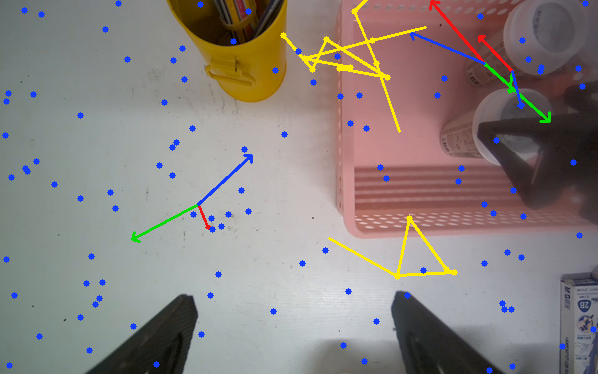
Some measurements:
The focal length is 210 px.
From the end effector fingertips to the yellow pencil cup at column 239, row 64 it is 16.7 cm.
